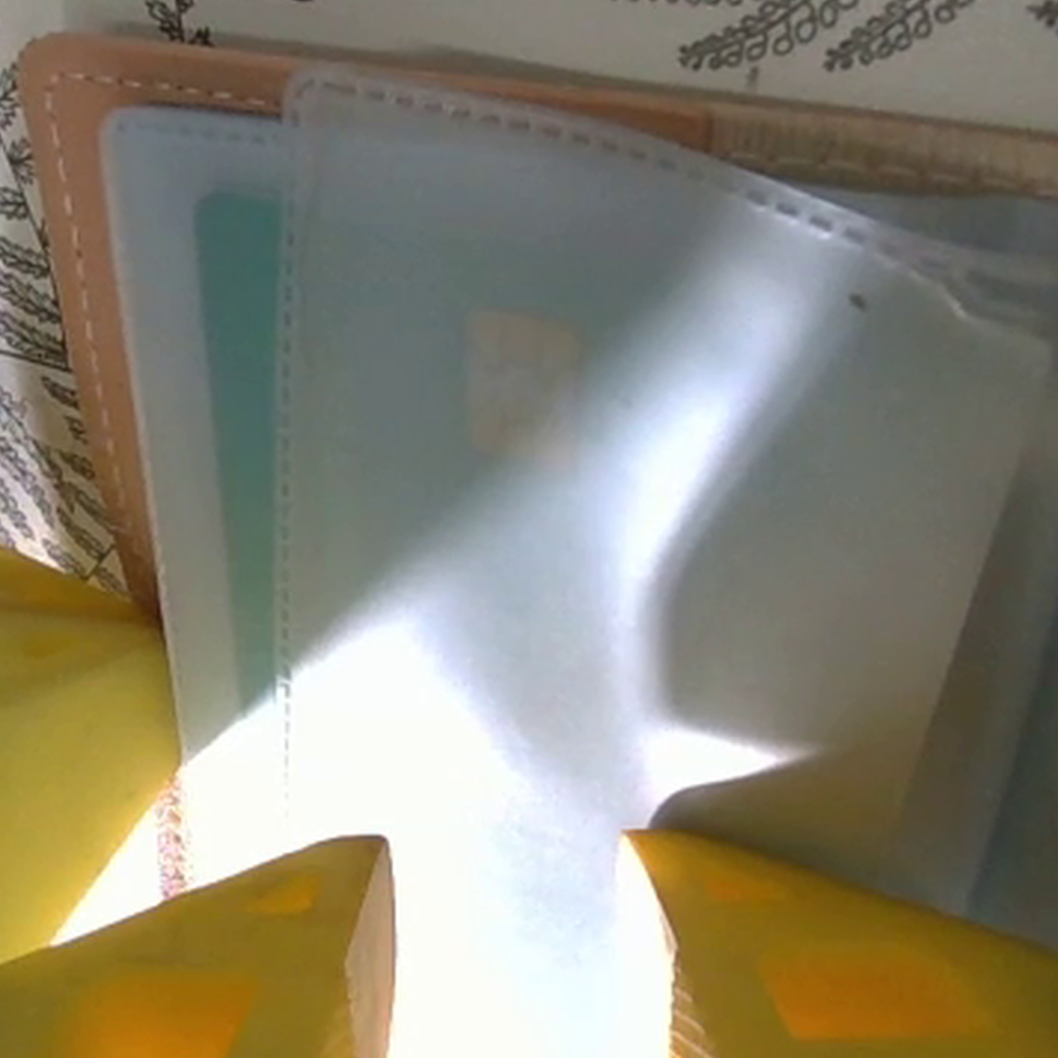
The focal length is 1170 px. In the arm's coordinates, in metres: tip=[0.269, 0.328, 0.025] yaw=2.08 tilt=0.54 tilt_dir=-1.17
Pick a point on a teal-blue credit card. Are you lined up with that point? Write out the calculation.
Teal-blue credit card: at (239, 453)
Going straight down, the gripper lands at: (553, 840)
Error right in the picture ≈ -0.029 m
Error up in the picture ≈ 0.031 m
Picture right, in the arm's axes = (cos(yaw), sin(yaw)) = (cos(2.08), sin(2.08)) = (-0.487, 0.873)
Picture up, in the arm's axes = (-sin(yaw), cos(yaw)) = (-0.873, -0.487)
Move = error right × picture right + error up × picture up = -0.029 × (-0.487, 0.873) + 0.031 × (-0.873, -0.487) = (-0.013, -0.040) m
New position = tip + move = (0.269, 0.328) + (-0.013, -0.040) = (0.256, 0.288) m
Distance to move = √((-0.013)² + (-0.040)²) = 0.042 m
Lined up (within 0.02 m)? 0.042 ≥ 0.02, so no
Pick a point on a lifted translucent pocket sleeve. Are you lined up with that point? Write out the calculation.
Lifted translucent pocket sleeve: at (640, 482)
Going straight down, the gripper lands at: (553, 840)
Error right in the picture ≈ 0.007 m
Error up in the picture ≈ 0.035 m
Picture right, in the arm's axes = (cos(yaw), sin(yaw)) = (cos(2.08), sin(2.08)) = (-0.487, 0.873)
Picture up, in the arm's axes = (-sin(yaw), cos(yaw)) = (-0.873, -0.487)
Move = error right × picture right + error up × picture up = 0.007 × (-0.487, 0.873) + 0.035 × (-0.873, -0.487) = (-0.034, -0.011) m
New position = tip + move = (0.269, 0.328) + (-0.034, -0.011) = (0.235, 0.317) m
Distance to move = √((-0.034)² + (-0.011)²) = 0.036 m
Lined up (within 0.02 m)? 0.036 ≥ 0.02, so no
